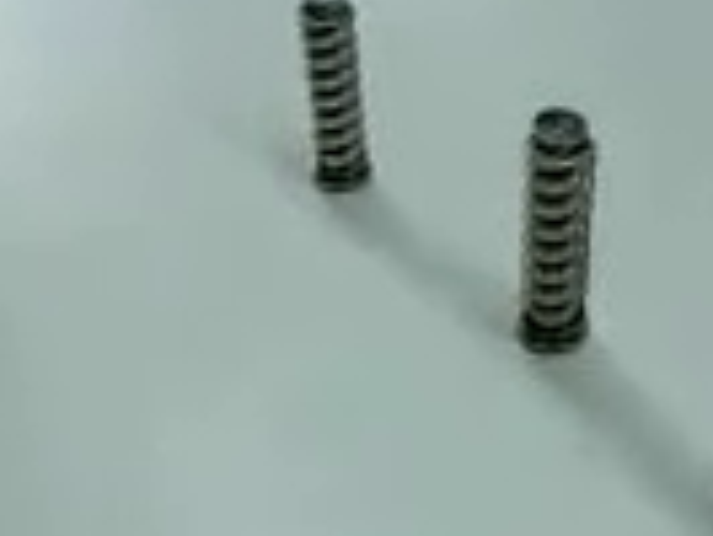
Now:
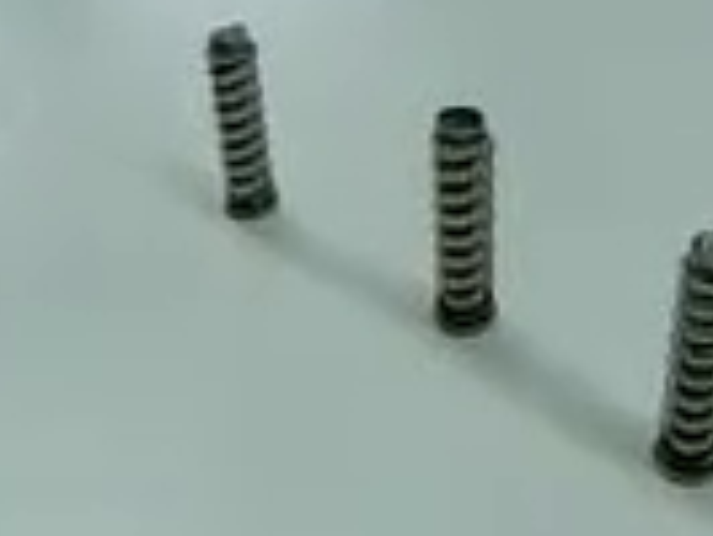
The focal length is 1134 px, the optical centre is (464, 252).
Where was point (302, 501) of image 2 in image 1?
[347, 534]
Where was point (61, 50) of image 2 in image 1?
out of view
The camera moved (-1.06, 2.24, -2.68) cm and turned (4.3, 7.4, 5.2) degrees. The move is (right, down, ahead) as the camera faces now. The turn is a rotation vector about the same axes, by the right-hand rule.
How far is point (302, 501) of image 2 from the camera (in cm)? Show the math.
Same point in image 1: (347, 534)
Lens distortion: too large to triangulate
Depth ≈ 24.1 cm
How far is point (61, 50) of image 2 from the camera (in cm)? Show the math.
Same point in image 1: out of view, so can't triangulate
Depth ≈ 45.0 cm
